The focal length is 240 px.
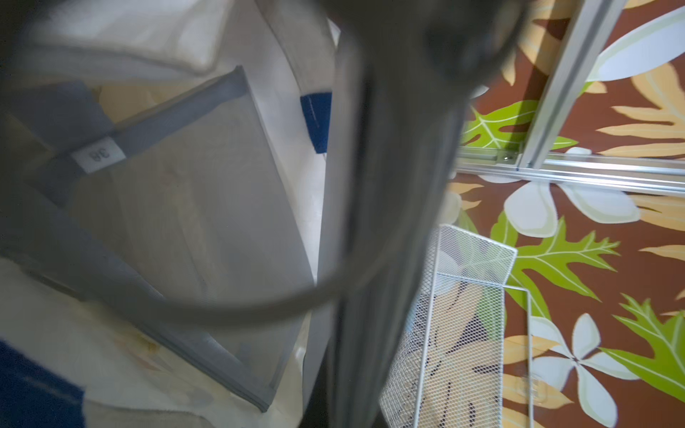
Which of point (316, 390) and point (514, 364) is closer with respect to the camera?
point (316, 390)

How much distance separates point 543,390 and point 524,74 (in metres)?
0.357

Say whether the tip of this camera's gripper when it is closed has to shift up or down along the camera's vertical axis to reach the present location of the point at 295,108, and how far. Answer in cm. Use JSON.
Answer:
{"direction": "up", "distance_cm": 11.3}

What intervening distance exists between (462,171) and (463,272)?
0.605 ft

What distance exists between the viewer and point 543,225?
14.37 inches

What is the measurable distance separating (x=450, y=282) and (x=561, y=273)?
0.464 feet

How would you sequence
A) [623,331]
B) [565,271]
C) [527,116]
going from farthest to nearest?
[527,116], [565,271], [623,331]

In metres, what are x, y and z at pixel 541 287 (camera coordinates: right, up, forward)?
(0.273, -0.094, 0.327)

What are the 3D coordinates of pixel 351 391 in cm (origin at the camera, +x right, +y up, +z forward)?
(0.3, -4.6, 6.6)

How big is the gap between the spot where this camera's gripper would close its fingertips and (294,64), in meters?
0.136

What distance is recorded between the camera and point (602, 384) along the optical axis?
0.265m

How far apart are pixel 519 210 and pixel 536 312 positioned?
0.488ft

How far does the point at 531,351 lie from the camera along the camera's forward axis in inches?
11.60

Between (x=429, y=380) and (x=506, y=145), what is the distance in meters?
0.360

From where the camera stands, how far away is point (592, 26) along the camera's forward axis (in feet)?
0.739

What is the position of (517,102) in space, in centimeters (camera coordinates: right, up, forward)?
(24.8, 14.5, 33.7)

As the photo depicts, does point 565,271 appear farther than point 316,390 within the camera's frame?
Yes

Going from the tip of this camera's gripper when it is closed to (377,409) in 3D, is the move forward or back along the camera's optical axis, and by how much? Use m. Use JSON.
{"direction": "back", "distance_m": 0.033}

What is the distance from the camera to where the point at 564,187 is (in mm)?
383

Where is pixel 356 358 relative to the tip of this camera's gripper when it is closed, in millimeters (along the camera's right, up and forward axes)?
(4, 7, -19)

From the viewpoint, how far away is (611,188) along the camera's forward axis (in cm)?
35.8

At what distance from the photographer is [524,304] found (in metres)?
0.323

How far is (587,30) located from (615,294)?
287 mm

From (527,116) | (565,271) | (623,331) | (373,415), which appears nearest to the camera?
(373,415)

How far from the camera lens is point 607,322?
0.945 ft

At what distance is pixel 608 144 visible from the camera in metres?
0.338

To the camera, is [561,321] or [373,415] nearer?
[373,415]
